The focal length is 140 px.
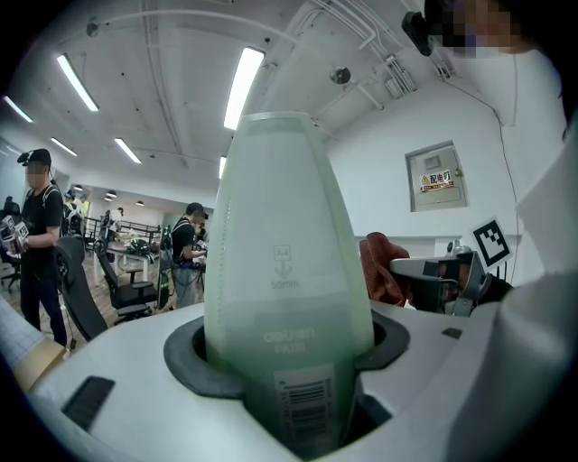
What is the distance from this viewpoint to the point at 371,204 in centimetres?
130.1

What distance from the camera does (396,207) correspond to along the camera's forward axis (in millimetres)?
1060

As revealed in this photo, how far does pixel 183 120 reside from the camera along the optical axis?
6.434ft

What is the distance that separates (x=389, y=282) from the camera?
164mm

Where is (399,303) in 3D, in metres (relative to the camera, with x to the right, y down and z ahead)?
(0.148, 0.100, 0.142)

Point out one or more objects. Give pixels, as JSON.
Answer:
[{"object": "box", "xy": [284, 263]}]

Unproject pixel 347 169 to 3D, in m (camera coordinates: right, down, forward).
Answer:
(0.749, -0.804, 1.635)

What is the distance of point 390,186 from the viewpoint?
1122mm

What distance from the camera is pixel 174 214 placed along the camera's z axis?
3.952 metres

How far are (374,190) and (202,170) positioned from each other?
493.6cm

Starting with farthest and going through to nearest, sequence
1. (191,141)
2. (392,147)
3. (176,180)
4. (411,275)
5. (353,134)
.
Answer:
(176,180) → (191,141) → (353,134) → (392,147) → (411,275)

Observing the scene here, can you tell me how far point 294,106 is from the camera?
168.4 cm

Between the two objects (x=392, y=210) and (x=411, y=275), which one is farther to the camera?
(x=392, y=210)

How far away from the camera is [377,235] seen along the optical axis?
20.9 cm

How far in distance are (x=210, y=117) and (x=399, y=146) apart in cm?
314.0

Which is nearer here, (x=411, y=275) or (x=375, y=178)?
(x=411, y=275)

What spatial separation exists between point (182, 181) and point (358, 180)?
4885mm

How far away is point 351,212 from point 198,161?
4434 millimetres
